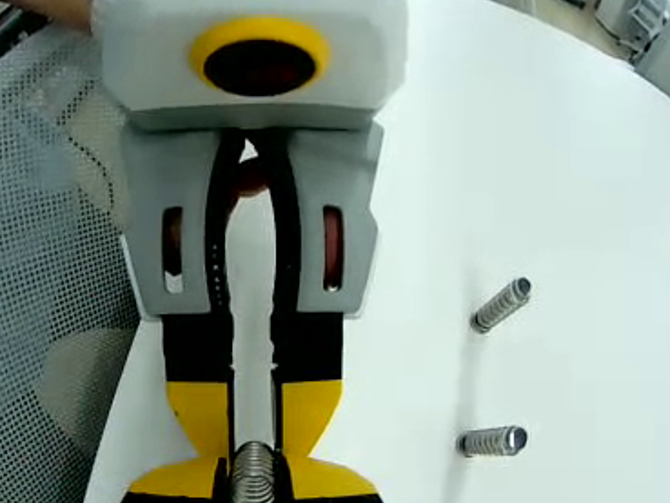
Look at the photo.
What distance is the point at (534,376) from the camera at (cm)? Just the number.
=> 23.7
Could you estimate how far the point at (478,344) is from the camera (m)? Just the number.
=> 0.244
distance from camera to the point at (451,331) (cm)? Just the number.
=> 24.6
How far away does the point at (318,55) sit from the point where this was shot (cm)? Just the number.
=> 6.9
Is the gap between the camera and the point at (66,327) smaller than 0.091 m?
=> No.
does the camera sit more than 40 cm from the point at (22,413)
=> No.
